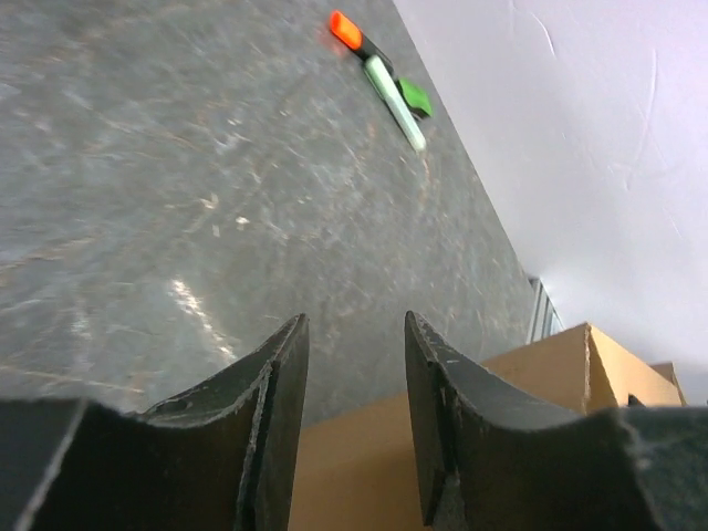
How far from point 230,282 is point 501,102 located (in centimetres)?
57.5

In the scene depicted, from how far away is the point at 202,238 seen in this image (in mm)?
255

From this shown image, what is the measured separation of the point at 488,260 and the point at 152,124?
19.11 inches

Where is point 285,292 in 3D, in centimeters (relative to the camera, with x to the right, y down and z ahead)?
(-5.0, 1.7, 29.4)

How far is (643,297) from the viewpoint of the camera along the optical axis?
0.722 meters

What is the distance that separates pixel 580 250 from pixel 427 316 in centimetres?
43.2

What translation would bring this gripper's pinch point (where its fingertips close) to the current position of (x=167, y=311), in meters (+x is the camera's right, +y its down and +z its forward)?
(-0.099, 0.005, 0.075)

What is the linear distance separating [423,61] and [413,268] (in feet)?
1.359

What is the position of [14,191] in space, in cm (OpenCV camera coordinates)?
(-15.0, -3.3, 18.6)

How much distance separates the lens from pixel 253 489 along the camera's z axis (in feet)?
0.241

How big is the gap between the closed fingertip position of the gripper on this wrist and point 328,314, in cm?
17.4

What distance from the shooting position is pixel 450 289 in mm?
496

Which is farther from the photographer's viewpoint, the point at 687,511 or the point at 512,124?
the point at 512,124

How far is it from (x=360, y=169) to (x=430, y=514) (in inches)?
14.10

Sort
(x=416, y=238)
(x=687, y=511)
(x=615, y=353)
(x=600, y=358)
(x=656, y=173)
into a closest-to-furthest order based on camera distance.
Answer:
(x=687, y=511)
(x=600, y=358)
(x=615, y=353)
(x=416, y=238)
(x=656, y=173)

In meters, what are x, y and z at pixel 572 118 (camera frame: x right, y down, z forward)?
(0.318, -0.222, 0.646)

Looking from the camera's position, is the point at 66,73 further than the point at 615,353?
Yes

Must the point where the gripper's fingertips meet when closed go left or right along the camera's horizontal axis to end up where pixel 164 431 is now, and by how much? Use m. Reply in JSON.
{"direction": "left", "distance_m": 0.018}

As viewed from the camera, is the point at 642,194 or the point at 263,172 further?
the point at 642,194

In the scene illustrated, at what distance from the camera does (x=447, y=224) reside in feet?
1.783

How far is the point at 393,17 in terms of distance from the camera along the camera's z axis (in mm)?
619

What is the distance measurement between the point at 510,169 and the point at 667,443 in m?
0.739

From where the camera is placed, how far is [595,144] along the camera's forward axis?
0.649m

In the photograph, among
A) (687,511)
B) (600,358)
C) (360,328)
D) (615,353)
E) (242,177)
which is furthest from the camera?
(360,328)

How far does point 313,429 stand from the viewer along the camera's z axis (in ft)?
0.853

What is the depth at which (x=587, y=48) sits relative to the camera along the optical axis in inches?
23.63

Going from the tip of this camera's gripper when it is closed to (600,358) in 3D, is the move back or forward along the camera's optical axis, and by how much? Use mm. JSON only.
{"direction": "forward", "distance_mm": 19}
